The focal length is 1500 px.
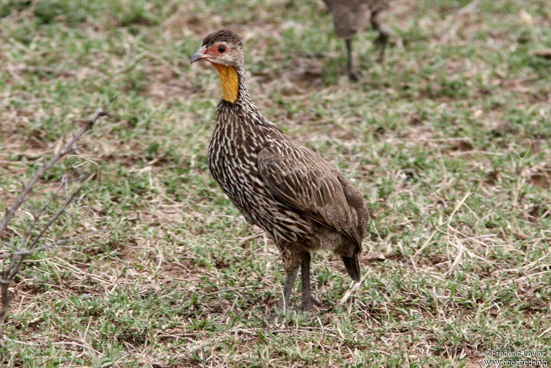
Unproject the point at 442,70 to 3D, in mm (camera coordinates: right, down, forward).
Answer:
(1748, -1186, 15719)

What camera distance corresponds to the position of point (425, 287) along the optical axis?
31.4 ft

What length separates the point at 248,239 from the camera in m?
10.7

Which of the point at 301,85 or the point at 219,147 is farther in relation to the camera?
the point at 301,85

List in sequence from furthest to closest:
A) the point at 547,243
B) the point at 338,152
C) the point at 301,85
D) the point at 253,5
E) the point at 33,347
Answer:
the point at 253,5
the point at 301,85
the point at 338,152
the point at 547,243
the point at 33,347

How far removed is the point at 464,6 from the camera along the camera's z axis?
1861 centimetres

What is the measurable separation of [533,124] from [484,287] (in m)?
4.19

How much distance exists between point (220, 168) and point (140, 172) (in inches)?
121

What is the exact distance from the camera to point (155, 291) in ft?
31.1

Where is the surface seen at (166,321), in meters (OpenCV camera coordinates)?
(-0.64, 0.80, 8.79)

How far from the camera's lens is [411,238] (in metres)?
10.7

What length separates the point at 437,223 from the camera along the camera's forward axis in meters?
11.1

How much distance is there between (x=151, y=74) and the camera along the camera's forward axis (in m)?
15.2

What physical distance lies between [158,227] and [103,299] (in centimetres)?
179

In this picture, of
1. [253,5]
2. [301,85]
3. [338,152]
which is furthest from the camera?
[253,5]

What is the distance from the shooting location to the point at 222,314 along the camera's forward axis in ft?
30.0

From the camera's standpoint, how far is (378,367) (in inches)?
319

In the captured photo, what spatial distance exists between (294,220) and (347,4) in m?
6.69

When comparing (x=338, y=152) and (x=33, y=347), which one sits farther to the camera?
(x=338, y=152)

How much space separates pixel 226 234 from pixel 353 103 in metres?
4.11

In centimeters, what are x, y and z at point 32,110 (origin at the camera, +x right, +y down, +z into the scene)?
(-216, -65, 1334)

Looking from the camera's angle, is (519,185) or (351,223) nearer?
(351,223)

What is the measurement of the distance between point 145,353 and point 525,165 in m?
5.13
